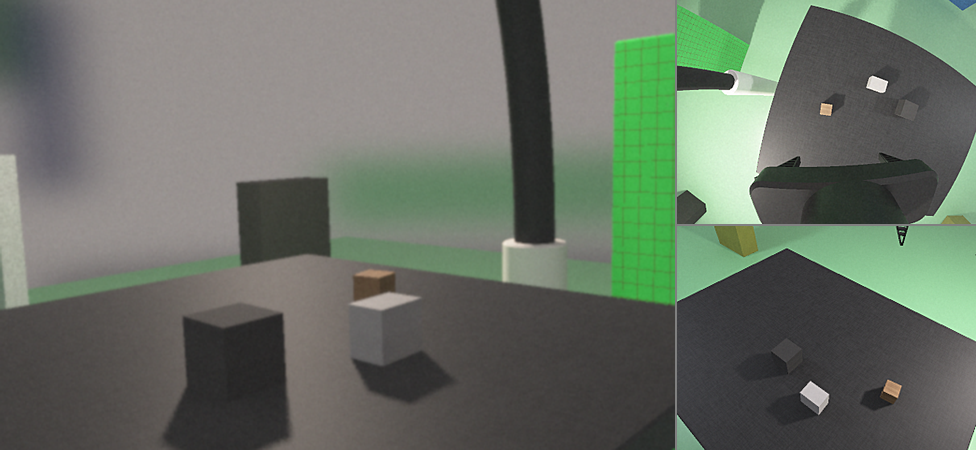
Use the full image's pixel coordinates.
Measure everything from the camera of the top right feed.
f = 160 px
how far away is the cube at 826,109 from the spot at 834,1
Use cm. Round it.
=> About 121cm, straight-line.
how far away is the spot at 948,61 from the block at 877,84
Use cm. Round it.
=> About 134cm, straight-line.
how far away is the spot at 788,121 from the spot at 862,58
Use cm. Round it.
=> About 31cm, straight-line.
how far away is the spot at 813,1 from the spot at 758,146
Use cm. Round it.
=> About 140cm, straight-line.
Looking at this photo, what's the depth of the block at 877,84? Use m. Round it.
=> Roughly 0.43m.
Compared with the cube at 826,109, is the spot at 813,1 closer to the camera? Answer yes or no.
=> No
